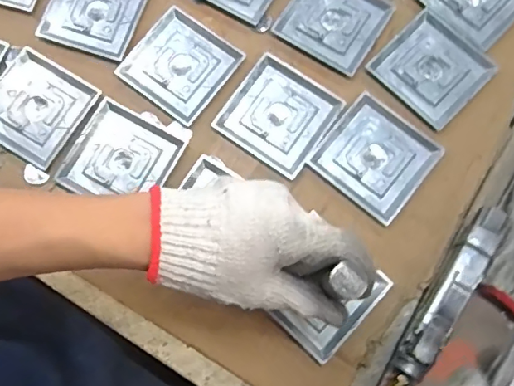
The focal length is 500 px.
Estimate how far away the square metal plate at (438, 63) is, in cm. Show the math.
Edges: (395, 36), (468, 101)
Real span ≈ 9.3 cm
Span in pixels = √((468 - 395)² + (101 - 36)²) = 98 px
Depth = focal length × real span / span in pixels = 500 × 9.3 / 98 = 47.4 cm
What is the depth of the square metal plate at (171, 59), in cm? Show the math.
Edges: (143, 36), (217, 93)
Real span ≈ 8.9 cm
Span in pixels = √((217 - 143)² + (93 - 36)²) = 93 px
Depth = focal length × real span / span in pixels = 500 × 8.9 / 93 = 47.8 cm
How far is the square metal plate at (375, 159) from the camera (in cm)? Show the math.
Edges: (333, 127), (416, 190)
Real span ≈ 9.4 cm
Span in pixels = √((416 - 333)² + (190 - 127)²) = 104 px
Depth = focal length × real span / span in pixels = 500 × 9.4 / 104 = 45.2 cm
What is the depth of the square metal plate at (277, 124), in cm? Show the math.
Edges: (237, 87), (317, 143)
Real span ≈ 9.1 cm
Span in pixels = √((317 - 237)² + (143 - 87)²) = 98 px
Depth = focal length × real span / span in pixels = 500 × 9.1 / 98 = 46.4 cm
